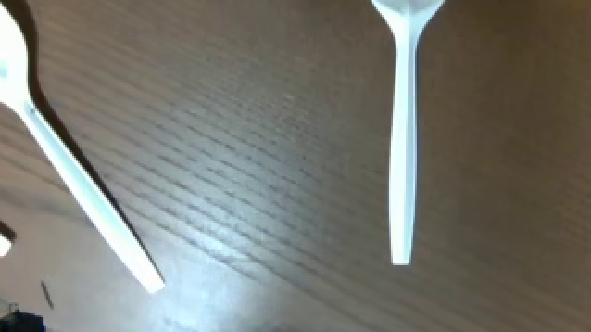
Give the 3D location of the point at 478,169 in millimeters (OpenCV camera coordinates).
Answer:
(81, 1, 263)

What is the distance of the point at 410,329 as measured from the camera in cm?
28.3

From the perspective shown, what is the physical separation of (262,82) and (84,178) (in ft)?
0.293

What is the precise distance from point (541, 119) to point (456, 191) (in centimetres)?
4.8

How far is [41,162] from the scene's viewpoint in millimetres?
270

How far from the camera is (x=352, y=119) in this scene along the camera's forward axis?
0.259m

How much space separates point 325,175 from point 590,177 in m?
0.118

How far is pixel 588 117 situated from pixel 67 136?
0.227 metres

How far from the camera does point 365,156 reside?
0.263 metres

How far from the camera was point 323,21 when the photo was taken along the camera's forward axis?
0.820 ft

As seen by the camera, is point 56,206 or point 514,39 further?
point 56,206

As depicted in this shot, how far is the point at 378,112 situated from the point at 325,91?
2.5cm

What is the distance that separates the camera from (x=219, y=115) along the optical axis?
0.857 ft

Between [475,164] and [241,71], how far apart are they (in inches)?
4.31

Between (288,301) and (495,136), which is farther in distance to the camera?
(288,301)

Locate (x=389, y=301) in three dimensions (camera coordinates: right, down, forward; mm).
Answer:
(44, 62, 279)

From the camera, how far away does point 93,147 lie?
267 mm

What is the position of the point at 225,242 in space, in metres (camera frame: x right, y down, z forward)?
(-0.031, 0.034, 0.275)

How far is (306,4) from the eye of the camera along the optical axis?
24.8cm

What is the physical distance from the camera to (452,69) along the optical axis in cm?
25.2
